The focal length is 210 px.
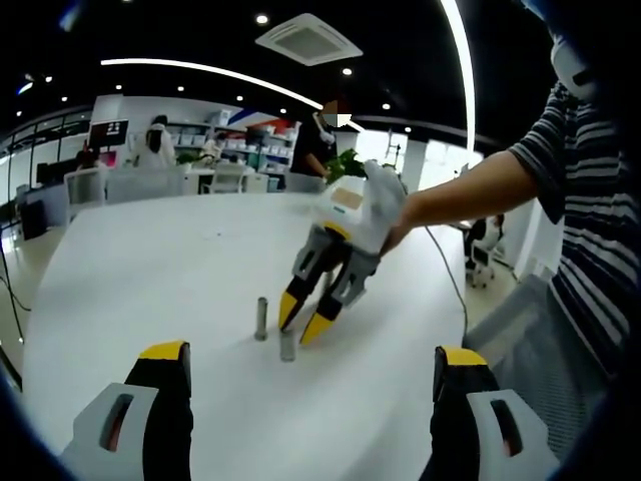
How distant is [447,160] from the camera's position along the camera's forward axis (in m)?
4.01

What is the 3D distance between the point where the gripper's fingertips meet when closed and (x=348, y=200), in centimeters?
10.9

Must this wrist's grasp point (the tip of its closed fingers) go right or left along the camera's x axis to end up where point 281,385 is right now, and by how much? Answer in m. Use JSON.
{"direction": "left", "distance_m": 0.039}

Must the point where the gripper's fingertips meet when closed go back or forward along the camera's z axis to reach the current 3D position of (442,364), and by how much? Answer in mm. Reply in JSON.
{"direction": "back", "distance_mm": 38}

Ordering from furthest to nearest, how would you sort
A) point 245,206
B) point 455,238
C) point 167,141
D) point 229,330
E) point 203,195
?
point 167,141, point 455,238, point 203,195, point 245,206, point 229,330

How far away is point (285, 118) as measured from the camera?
482.4cm

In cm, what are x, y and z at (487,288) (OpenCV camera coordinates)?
(274.9, 63.6, 255.8)

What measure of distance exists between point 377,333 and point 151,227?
2.041ft

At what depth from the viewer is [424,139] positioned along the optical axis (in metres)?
4.29

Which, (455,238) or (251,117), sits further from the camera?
(251,117)

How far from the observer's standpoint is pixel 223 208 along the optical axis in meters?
0.78

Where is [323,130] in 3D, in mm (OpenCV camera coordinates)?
(45, -846, 1358)

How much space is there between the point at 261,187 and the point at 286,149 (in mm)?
2423

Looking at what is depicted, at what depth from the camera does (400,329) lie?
29.5 cm

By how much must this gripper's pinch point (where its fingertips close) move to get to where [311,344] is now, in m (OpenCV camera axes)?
(-0.009, 0.060, 0.130)

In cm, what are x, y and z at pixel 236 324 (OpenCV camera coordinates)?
(-10.4, 9.8, 25.0)

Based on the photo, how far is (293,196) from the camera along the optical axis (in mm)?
1345

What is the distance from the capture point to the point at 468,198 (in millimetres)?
232

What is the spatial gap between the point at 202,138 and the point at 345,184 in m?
4.93

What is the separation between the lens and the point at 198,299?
0.27m

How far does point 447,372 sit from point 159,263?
450 mm

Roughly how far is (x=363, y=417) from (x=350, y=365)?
0.236 ft

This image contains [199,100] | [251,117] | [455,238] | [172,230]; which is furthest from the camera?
[251,117]

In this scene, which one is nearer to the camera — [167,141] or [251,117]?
[167,141]

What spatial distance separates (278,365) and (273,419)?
6.8 cm

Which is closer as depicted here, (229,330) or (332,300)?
(332,300)

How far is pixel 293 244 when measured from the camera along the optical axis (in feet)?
1.83
